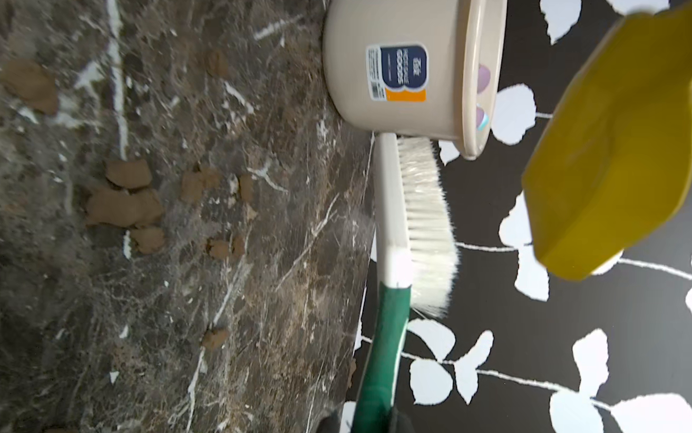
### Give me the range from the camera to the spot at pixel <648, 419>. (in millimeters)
486mm

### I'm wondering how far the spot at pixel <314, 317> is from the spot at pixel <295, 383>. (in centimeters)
8.3cm

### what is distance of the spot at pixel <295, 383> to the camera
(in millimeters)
470mm

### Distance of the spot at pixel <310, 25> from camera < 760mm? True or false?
true

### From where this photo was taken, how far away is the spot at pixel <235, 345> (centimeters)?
35.4cm

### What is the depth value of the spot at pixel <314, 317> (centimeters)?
49.3cm

